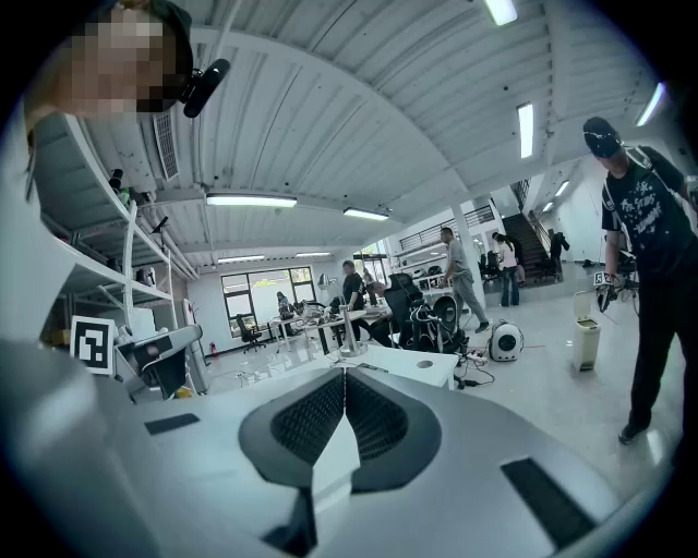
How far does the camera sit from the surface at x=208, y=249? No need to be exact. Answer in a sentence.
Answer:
The surface at x=208, y=249 lies at roughly 10 ft from the camera.
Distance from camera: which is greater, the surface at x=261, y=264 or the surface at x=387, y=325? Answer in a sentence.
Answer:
Out of the surface at x=261, y=264 and the surface at x=387, y=325, the one further from the camera is the surface at x=261, y=264.
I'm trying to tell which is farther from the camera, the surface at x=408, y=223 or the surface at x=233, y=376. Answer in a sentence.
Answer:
Between the surface at x=408, y=223 and the surface at x=233, y=376, the one lying at greater depth is the surface at x=408, y=223.
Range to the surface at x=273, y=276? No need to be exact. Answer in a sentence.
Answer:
Relative to the camera, the surface at x=273, y=276 sits at a depth of 16 ft.
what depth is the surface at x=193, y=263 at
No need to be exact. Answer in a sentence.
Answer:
Measured from the camera, the surface at x=193, y=263 is 12 ft away.
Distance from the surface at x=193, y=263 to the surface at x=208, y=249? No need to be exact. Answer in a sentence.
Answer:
Taking depth into account, the surface at x=208, y=249 and the surface at x=193, y=263 are 4 ft apart.
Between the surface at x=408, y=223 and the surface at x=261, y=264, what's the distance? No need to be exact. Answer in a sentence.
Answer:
The direct distance between the surface at x=408, y=223 and the surface at x=261, y=264 works out to 15 ft.
